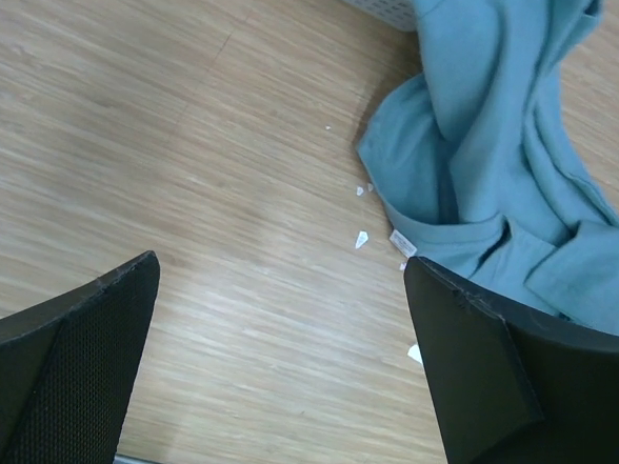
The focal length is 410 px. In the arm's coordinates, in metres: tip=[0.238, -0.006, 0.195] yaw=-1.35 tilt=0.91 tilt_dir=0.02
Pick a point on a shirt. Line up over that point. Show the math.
Shirt: pixel (494, 138)
Spot straight below the gripper: (229, 237)
Gap right in the picture ~ 0.166 m
Gap up in the picture ~ 0.070 m
Picture right, in the arm's axes = (cos(yaw), sin(yaw)) = (cos(-1.35), sin(-1.35)) = (0.219, -0.976)
Picture up, in the arm's axes = (-sin(yaw), cos(yaw)) = (0.976, 0.219)
Move = gap right * picture right + gap up * picture up = 0.166 * (0.219, -0.976) + 0.070 * (0.976, 0.219) = (0.105, -0.147) m
Target = tip + move = (0.238, -0.006) + (0.105, -0.147) = (0.343, -0.153) m
Distance to move = sqrt(0.105**2 + (-0.147)**2) = 0.181 m
Already lined up (within 0.02 m)? 0.181 >= 0.02, so no
